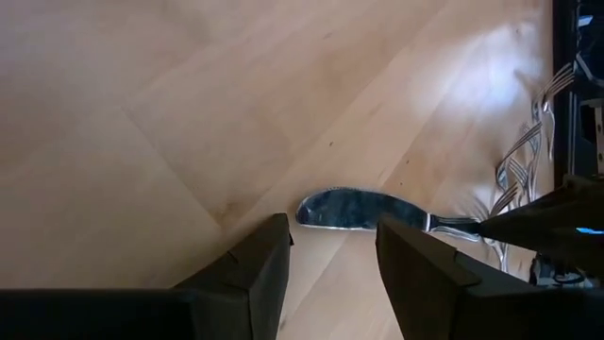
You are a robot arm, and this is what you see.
distance from camera to the surface at (x=448, y=293) = 6.2 centimeters
nearer of the surface at (x=382, y=248) and the surface at (x=153, y=229) = The surface at (x=153, y=229)
est. distance the surface at (x=215, y=98) to the surface at (x=448, y=293) = 7.2 centimeters
the surface at (x=310, y=297) ↔ the surface at (x=382, y=248) distance = 3.9 centimeters
the surface at (x=310, y=297) camera range = 11.8 centimeters
closer to camera (the surface at (x=405, y=188) vs the surface at (x=215, y=98)) = The surface at (x=215, y=98)
camera-to-surface at (x=284, y=70) distance = 9.8 centimeters
